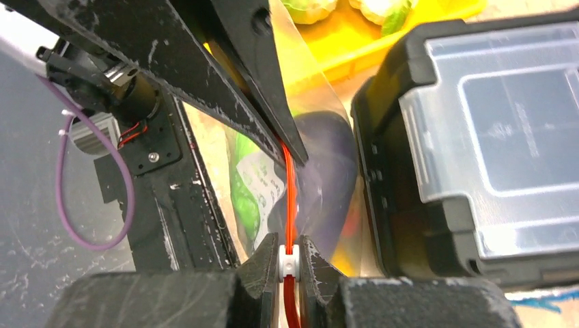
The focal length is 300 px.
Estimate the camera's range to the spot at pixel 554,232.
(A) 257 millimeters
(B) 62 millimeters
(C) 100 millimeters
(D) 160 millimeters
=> (D)
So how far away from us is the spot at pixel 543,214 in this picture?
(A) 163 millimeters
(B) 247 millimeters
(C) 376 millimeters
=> (A)
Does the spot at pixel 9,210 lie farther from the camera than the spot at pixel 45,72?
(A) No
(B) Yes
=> (B)
